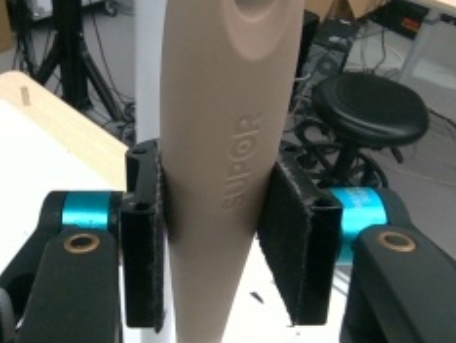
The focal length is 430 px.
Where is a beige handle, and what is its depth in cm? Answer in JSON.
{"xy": [232, 18], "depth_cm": 7.0}
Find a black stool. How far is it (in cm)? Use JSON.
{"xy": [369, 110], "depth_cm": 111.6}
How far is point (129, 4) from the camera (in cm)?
260.3
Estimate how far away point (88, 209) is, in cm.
8.3
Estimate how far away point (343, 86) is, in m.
1.197
